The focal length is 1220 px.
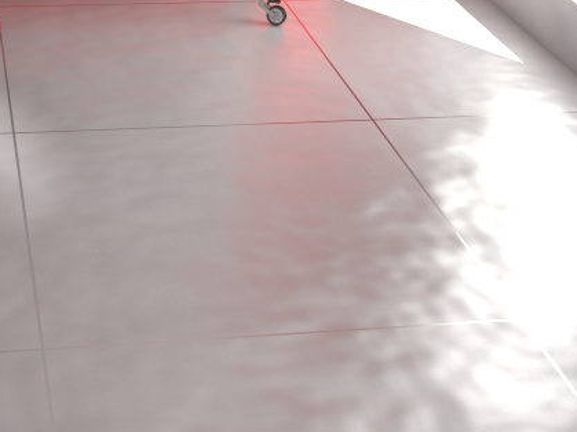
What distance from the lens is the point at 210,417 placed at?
336cm

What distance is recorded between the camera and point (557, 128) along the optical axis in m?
5.27

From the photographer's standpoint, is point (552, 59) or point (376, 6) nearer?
point (552, 59)

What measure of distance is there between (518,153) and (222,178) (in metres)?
1.23

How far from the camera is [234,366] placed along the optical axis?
11.7 feet

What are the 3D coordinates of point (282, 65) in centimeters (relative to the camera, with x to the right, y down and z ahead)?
(-3, -69, 566)

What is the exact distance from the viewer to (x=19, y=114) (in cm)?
497

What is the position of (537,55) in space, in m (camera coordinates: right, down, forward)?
(1.18, -0.77, 6.01)

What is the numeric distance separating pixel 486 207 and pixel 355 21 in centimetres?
195

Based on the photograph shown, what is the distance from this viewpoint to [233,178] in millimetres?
4626

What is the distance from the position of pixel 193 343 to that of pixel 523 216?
58.7 inches

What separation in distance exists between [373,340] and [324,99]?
182 centimetres

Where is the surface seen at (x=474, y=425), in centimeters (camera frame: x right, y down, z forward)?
(51, 58, 344)

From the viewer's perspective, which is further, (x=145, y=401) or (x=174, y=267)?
(x=174, y=267)

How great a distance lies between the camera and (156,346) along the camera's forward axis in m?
3.63

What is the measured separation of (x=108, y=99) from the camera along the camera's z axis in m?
5.17

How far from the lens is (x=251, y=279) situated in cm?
400

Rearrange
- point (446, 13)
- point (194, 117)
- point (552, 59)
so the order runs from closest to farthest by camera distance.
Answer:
1. point (194, 117)
2. point (552, 59)
3. point (446, 13)

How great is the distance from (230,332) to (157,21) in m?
2.72

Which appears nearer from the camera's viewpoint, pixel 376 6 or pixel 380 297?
pixel 380 297

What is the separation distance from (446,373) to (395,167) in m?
1.34

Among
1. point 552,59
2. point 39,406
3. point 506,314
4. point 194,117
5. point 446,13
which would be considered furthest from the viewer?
point 446,13

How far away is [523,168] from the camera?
4.90 meters
